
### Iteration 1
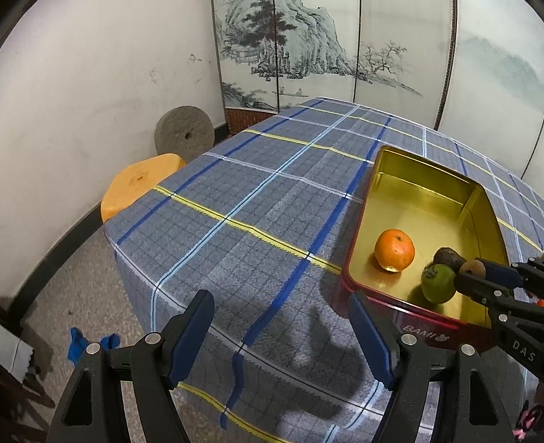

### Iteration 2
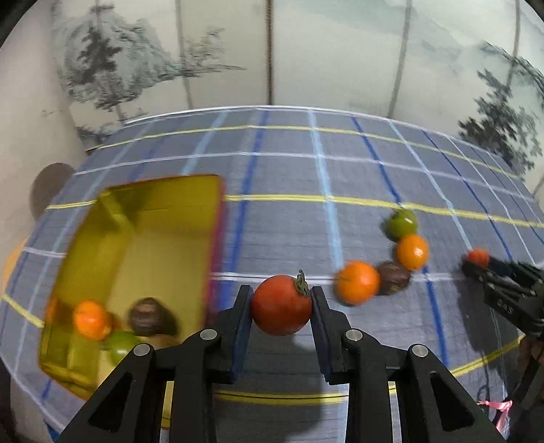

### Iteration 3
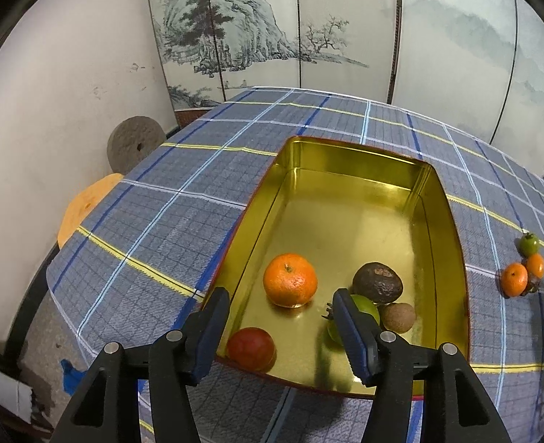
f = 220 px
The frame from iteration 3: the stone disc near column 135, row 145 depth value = 1.231 metres
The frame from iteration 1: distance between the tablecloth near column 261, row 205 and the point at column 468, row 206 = 0.313 metres
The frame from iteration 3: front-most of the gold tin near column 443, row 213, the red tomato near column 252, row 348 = the red tomato
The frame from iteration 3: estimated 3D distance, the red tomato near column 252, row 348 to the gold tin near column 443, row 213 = 0.203 metres
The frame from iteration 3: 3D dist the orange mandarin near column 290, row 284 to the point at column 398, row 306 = 0.083 metres
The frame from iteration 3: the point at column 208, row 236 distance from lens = 0.222 metres
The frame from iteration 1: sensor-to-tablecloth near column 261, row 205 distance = 0.265 metres
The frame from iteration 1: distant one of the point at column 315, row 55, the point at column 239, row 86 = the point at column 239, row 86
